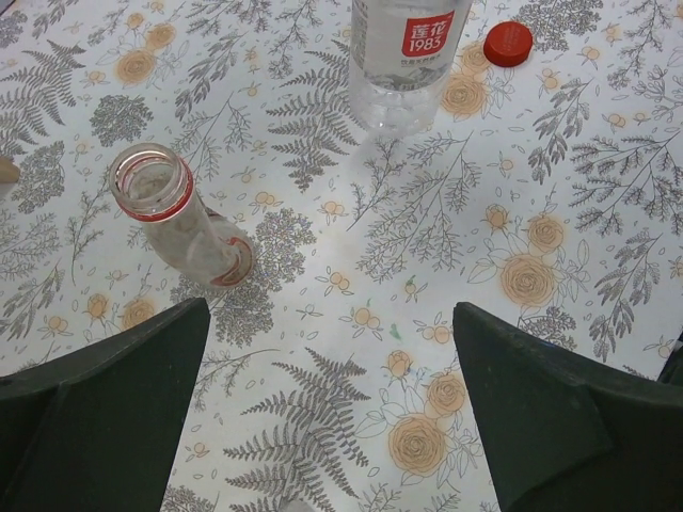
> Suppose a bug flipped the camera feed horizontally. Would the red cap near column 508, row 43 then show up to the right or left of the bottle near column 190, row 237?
left
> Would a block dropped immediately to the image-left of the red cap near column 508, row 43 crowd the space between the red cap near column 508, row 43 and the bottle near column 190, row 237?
yes
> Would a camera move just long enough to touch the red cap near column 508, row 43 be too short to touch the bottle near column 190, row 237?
no
